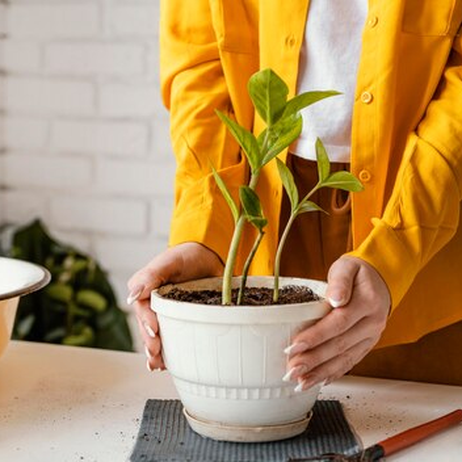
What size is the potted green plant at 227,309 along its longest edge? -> It's 34 cm long.
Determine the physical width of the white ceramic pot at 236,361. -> Maybe 18 cm.
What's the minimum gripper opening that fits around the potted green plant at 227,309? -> I'd estimate 17 cm.
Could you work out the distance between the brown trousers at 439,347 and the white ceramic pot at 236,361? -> Straight line: 50 cm.
